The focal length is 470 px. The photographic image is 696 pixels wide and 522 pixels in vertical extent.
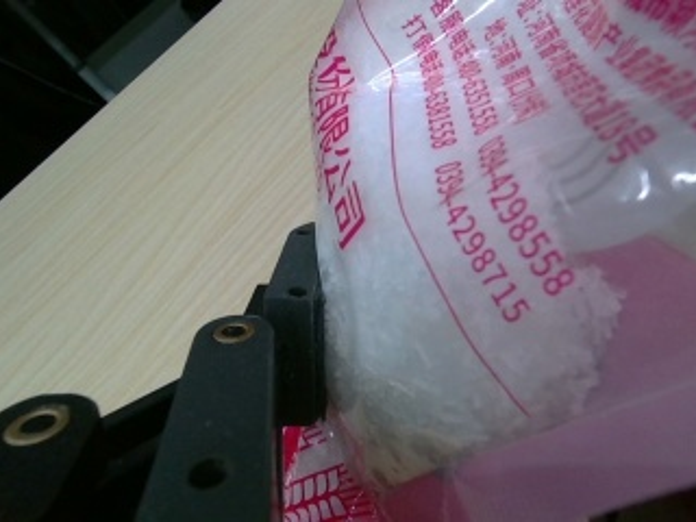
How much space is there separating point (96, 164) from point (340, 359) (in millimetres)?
367

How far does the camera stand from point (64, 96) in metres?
1.408

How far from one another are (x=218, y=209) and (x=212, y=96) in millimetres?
127

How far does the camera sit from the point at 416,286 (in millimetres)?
68

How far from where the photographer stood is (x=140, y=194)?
1.037 ft

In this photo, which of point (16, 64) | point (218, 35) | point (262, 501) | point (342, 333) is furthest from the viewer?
point (16, 64)

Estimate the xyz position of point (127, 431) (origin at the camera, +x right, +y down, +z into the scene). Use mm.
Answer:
(-30, 24, 67)

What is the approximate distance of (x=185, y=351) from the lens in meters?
0.216

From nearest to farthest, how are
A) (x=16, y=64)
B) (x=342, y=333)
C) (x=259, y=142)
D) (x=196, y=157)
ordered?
(x=342, y=333) → (x=259, y=142) → (x=196, y=157) → (x=16, y=64)

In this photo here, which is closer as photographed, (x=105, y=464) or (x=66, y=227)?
(x=105, y=464)

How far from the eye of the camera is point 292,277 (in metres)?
0.086

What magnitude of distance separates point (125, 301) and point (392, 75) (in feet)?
0.728

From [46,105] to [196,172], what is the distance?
1.397 metres

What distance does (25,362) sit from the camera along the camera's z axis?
270 mm

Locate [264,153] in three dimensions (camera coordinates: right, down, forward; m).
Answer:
(-0.048, -0.062, 0.277)

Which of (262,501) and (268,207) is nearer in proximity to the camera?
(262,501)

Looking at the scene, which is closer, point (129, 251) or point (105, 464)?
point (105, 464)

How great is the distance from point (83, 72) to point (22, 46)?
14.3cm

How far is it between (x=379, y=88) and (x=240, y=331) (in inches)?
1.94

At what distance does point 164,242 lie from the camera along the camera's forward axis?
27.3 centimetres

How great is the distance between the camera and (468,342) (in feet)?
0.205

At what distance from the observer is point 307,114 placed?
27.9cm

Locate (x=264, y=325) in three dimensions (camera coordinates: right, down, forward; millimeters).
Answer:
(-13, 10, 77)
